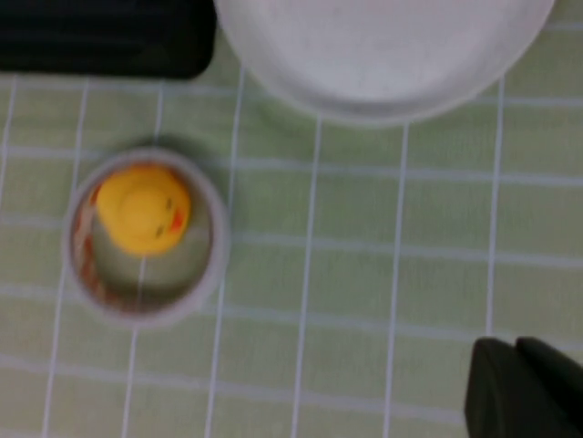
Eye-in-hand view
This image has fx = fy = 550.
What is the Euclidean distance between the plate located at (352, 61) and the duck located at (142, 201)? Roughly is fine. 14 centimeters
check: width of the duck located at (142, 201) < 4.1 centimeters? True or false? false
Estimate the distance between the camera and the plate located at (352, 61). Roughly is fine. 31 centimeters
